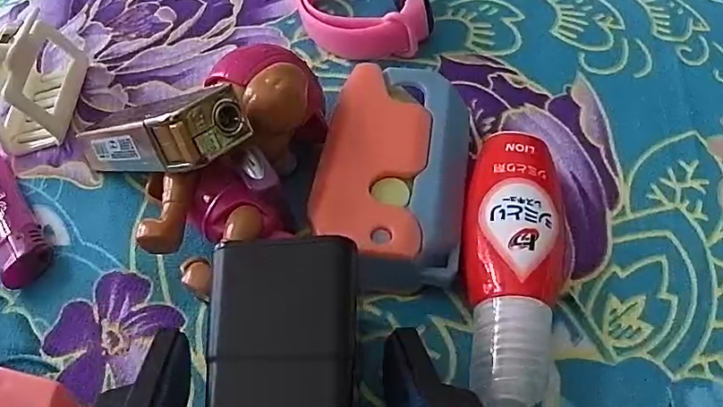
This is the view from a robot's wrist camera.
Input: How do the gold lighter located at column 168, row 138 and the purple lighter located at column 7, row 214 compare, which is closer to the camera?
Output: the gold lighter
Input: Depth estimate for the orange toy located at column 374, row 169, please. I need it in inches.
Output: 5.7 inches
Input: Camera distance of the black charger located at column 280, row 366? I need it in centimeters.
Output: 9.7 centimeters
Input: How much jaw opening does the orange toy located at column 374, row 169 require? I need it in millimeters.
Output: 40 millimeters
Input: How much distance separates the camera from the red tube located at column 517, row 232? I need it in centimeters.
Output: 12.4 centimeters
